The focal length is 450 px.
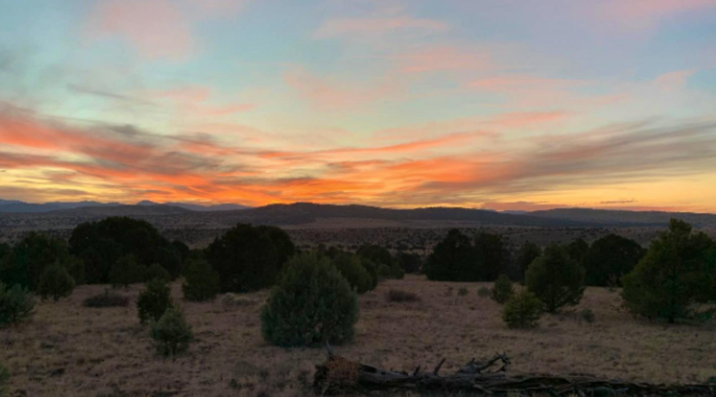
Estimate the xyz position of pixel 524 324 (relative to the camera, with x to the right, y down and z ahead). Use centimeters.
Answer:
(666, 505, 1792)

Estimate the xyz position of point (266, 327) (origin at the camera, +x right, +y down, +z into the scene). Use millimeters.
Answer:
(-2914, 4139, 14352)

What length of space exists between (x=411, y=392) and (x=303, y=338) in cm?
587

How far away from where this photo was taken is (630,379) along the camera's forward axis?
32.7ft

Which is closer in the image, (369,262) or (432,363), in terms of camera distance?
(432,363)

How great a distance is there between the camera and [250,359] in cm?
1226

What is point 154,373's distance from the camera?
34.8 ft

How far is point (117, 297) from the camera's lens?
24141 mm

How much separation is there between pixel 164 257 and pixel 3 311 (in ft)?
80.8

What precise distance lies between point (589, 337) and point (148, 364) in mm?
14123

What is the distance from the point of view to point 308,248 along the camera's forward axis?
64562 mm

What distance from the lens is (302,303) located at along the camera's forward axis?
14.2 m

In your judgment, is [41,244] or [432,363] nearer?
[432,363]

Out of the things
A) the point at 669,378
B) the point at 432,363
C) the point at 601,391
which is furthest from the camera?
the point at 432,363

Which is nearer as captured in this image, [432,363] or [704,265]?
[432,363]

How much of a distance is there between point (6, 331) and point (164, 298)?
16.3 ft

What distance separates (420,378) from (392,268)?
1473 inches

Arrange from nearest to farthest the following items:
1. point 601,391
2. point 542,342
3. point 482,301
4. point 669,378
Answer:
point 601,391
point 669,378
point 542,342
point 482,301

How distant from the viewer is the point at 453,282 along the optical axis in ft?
138

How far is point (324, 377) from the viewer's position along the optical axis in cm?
912

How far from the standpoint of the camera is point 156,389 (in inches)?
367

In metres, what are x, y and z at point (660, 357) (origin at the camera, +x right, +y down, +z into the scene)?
(8.33, 4.39, 12.36)

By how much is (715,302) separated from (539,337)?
860cm
